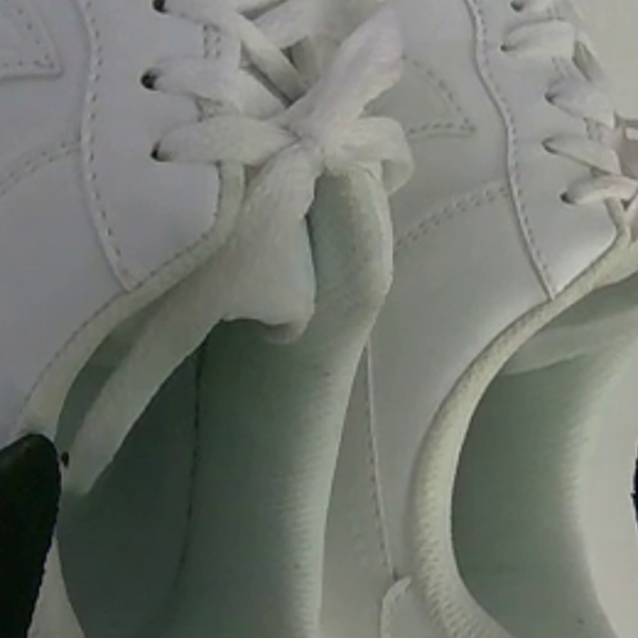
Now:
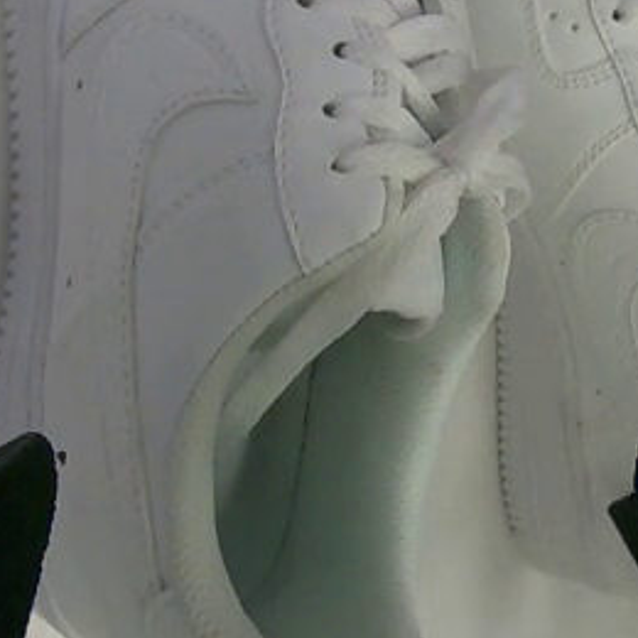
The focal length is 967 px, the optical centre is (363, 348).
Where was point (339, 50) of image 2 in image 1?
[161, 3]
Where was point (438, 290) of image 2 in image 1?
[306, 288]
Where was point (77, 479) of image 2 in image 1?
out of view
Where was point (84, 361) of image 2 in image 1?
out of view
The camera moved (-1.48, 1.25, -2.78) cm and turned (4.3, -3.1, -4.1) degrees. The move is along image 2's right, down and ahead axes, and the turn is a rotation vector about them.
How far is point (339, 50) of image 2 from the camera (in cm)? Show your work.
Same point in image 1: (161, 3)
Lens distortion: small
With the camera's turn undone = (161, 3) rotated by (-4.3, 3.1, 4.1) degrees = (241, 74)
Disparity in x = 241 - 339 = -98 px
Pixels from centre = 241 - 363 = -122 px
Depth = (focal length × move right - pixels from centre × move ahead) / disparity = (967 × (-1.48) - (-122) × (-2.78)) / (-98) = (-1431.16 - 339.16) / (-98) = -1770.32 / (-98) = 18.1 cm
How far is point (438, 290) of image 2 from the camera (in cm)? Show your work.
Same point in image 1: (306, 288)
Lens distortion: small
With the camera's turn undone = (306, 288) rotated by (-4.3, 3.1, 4.1) degrees = (360, 359)
Disparity in x = 360 - 438 = -78 px
Pixels from centre = 360 - 363 = -3 px
Depth = (focal length × move right - pixels from centre × move ahead) / disparity = (967 × (-1.48) - (-3) × (-2.78)) / (-78) = (-1431.16 - 8.34) / (-78) = -1439.5 / (-78) = 18.5 cm
